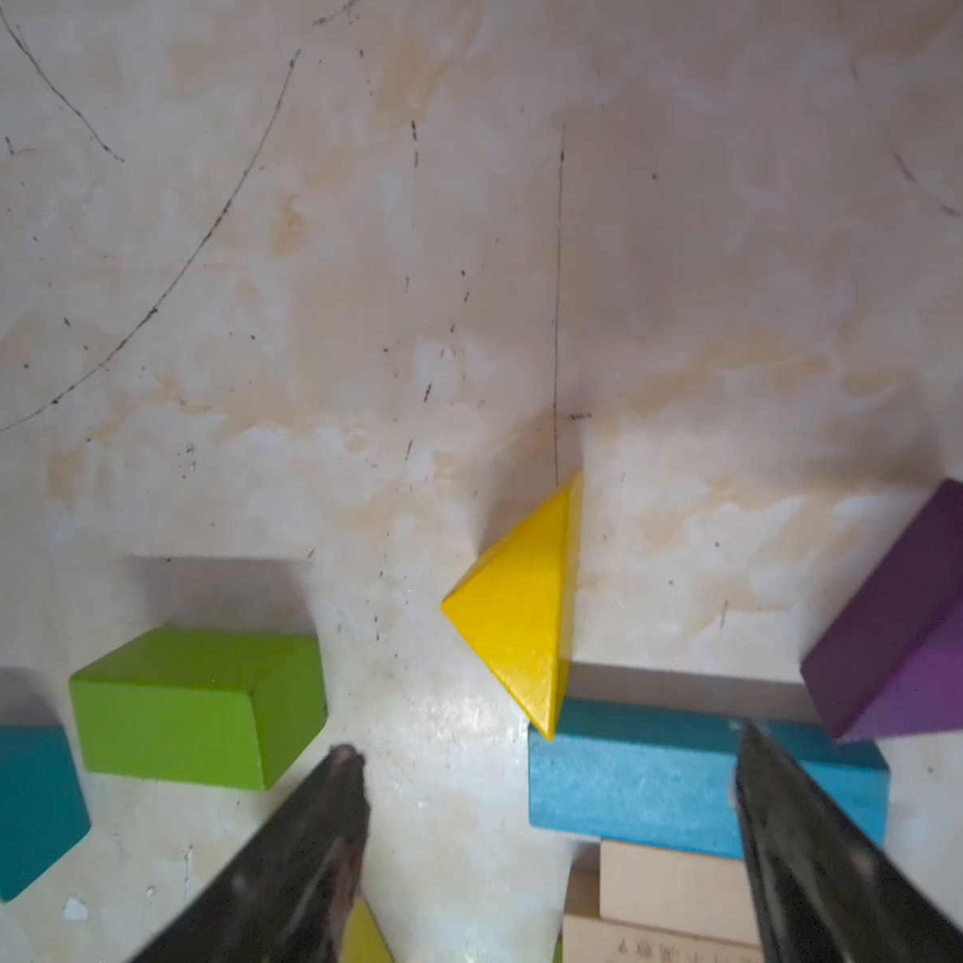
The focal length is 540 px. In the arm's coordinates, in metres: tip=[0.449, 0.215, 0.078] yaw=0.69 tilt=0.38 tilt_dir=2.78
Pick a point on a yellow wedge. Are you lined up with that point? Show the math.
Yellow wedge: at (519, 613)
Where the gripper would land: (596, 627)
Error right in the picture: about -0.015 m
Error up in the picture: about 0.015 m
Picture right, in the arm's axes = (cos(yaw), sin(yaw)) = (cos(0.69), sin(0.69)) = (0.771, 0.637)
Picture up, in the arm's axes = (-sin(yaw), cos(yaw)) = (-0.637, 0.771)
Move = error right * picture right + error up * picture up = -0.015 * (0.771, 0.637) + 0.015 * (-0.637, 0.771) = (-0.021, 0.002) m
Target = tip + move = (0.449, 0.215) + (-0.021, 0.002) = (0.428, 0.217) m
Length of the move = sqrt((-0.021)^2 + 0.002^2) = 0.021 m
Lined up (within 0.02 m)? 0.021 >= 0.02, so no
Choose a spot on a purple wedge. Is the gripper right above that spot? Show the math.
Purple wedge: at (940, 633)
Where the gripper would land: (596, 627)
Error right in the picture: about 0.074 m
Error up in the picture: about 0.018 m
Picture right, in the arm's axes = (cos(yaw), sin(yaw)) = (cos(0.69), sin(0.69)) = (0.771, 0.637)
Picture up, in the arm's axes = (-sin(yaw), cos(yaw)) = (-0.637, 0.771)
Move = error right * picture right + error up * picture up = 0.074 * (0.771, 0.637) + 0.018 * (-0.637, 0.771) = (0.046, 0.061) m
Target = tip + move = (0.449, 0.215) + (0.046, 0.061) = (0.495, 0.276) m
Length of the move = sqrt(0.046^2 + 0.061^2) = 0.076 m
Lined up (within 0.02 m)? 0.076 >= 0.02, so no
